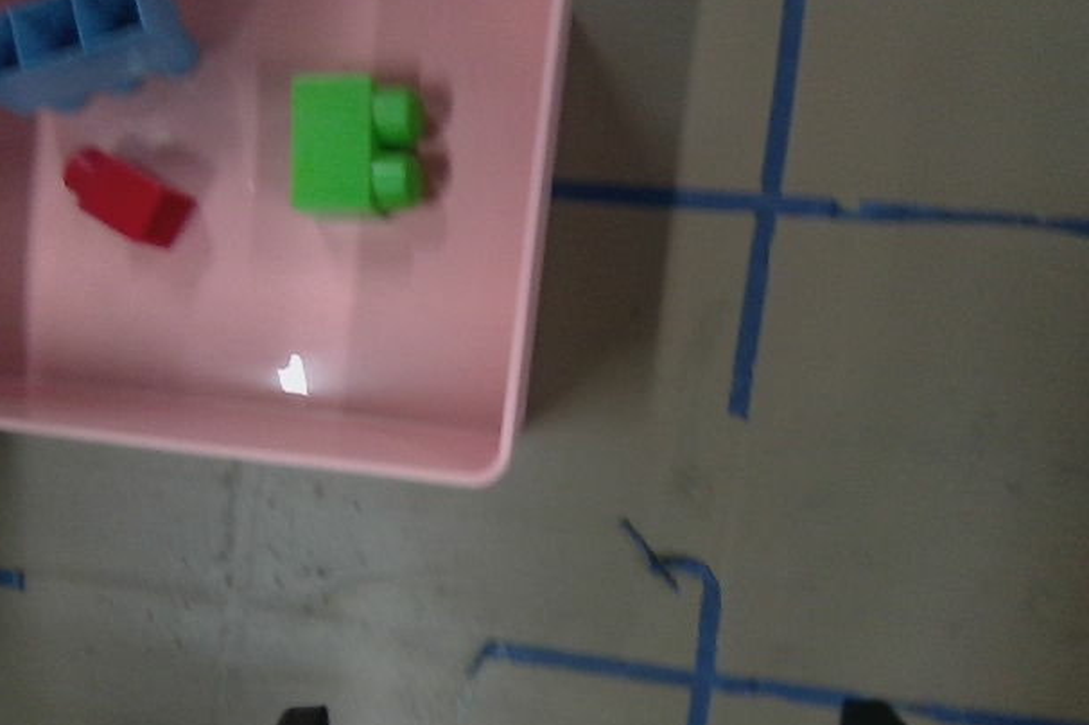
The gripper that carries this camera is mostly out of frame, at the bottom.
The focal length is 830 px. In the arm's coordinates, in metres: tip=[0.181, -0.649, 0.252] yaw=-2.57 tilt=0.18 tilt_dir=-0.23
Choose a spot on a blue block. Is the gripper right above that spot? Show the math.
Blue block: pixel (51, 52)
Spot straight below the gripper: (609, 543)
Error right in the picture ≈ -0.254 m
Error up in the picture ≈ 0.239 m
Picture right, in the arm's axes = (cos(yaw), sin(yaw)) = (cos(-2.57), sin(-2.57)) = (-0.841, -0.541)
Picture up, in the arm's axes = (-sin(yaw), cos(yaw)) = (0.541, -0.841)
Move = error right × picture right + error up × picture up = -0.254 × (-0.841, -0.541) + 0.239 × (0.541, -0.841) = (0.343, -0.064) m
Target = tip + move = (0.181, -0.649) + (0.343, -0.064) = (0.524, -0.713) m
Distance to move = √(0.343² + (-0.064)²) = 0.349 m
Lined up (within 0.02 m)? 0.349 ≥ 0.02, so no
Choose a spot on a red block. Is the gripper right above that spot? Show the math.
Red block: pixel (146, 210)
Spot straight below the gripper: (609, 543)
Error right in the picture ≈ -0.218 m
Error up in the picture ≈ 0.168 m
Picture right, in the arm's axes = (cos(yaw), sin(yaw)) = (cos(-2.57), sin(-2.57)) = (-0.841, -0.541)
Picture up, in the arm's axes = (-sin(yaw), cos(yaw)) = (0.541, -0.841)
Move = error right × picture right + error up × picture up = -0.218 × (-0.841, -0.541) + 0.168 × (0.541, -0.841) = (0.274, -0.023) m
Target = tip + move = (0.181, -0.649) + (0.274, -0.023) = (0.455, -0.672) m
Distance to move = √(0.274² + (-0.023)²) = 0.275 m
Lined up (within 0.02 m)? 0.275 ≥ 0.02, so no
